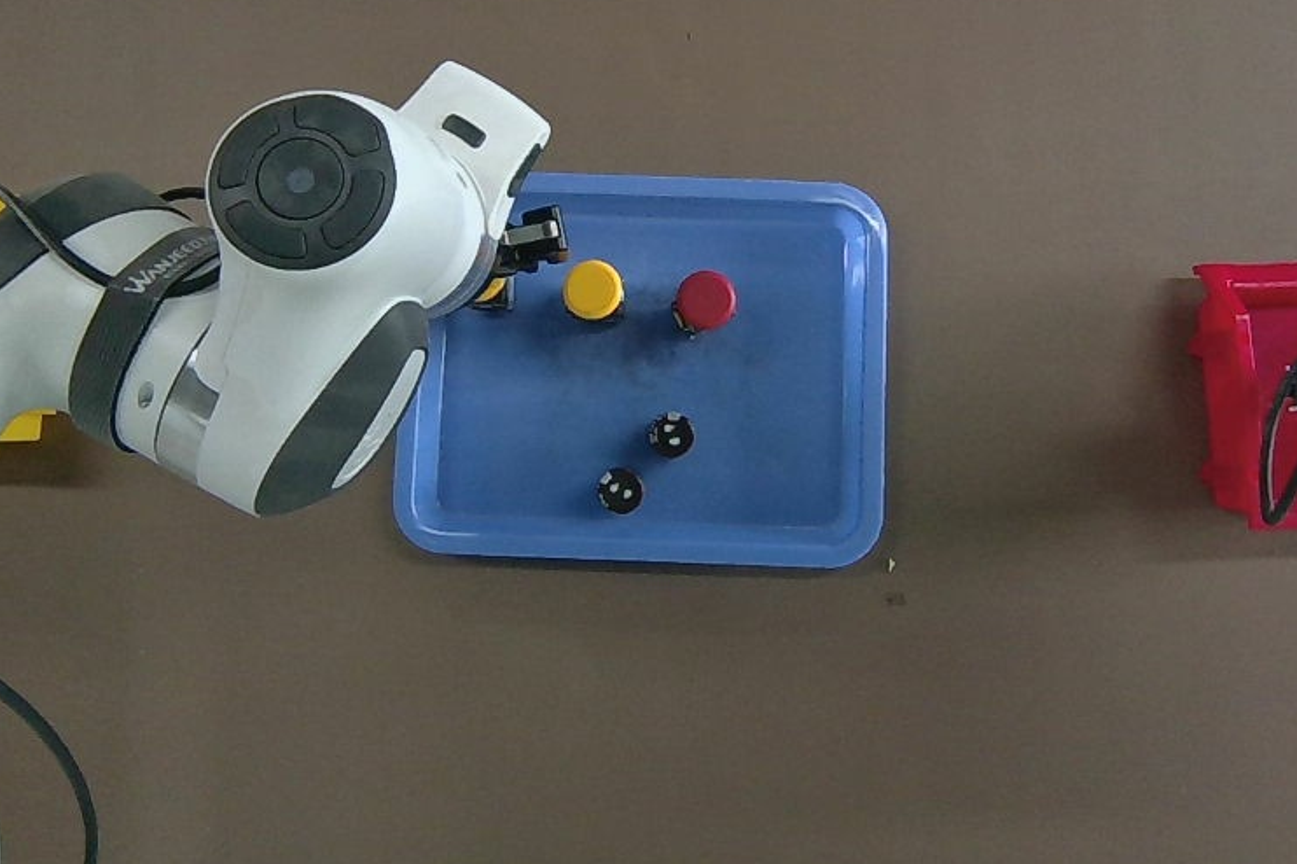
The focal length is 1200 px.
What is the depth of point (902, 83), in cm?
87.8
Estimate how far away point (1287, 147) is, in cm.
87.6
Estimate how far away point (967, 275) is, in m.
0.854
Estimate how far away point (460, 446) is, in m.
0.844
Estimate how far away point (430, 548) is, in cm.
82.2
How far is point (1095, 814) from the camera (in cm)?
81.5
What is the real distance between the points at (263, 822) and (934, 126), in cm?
67.6
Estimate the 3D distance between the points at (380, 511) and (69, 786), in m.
0.275
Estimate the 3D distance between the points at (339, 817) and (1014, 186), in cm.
64.6
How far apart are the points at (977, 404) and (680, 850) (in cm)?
36.8
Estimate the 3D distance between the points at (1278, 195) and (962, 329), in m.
0.254
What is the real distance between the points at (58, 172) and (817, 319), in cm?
55.7
